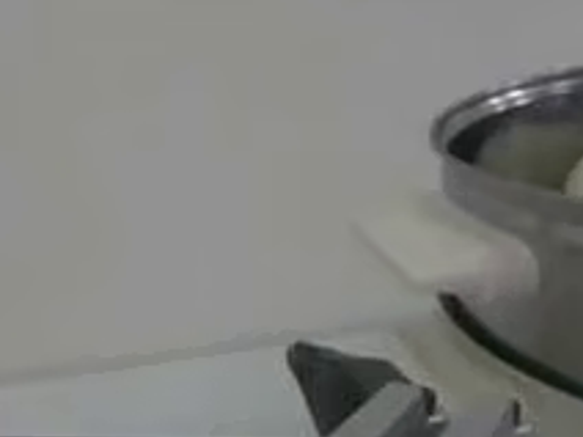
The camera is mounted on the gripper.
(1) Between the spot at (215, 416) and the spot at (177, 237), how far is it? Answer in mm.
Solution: Roughly 139 mm.
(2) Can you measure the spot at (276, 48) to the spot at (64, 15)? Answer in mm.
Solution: Roughly 157 mm.
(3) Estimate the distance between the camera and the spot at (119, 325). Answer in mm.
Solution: Roughly 707 mm.
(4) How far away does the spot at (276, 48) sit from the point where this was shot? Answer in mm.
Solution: Roughly 672 mm.
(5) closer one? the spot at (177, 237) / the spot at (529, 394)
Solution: The spot at (529, 394).
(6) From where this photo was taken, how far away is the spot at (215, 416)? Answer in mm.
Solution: Roughly 634 mm.
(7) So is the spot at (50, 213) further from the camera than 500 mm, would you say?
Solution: Yep.
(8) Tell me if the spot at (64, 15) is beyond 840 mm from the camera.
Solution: Nope.
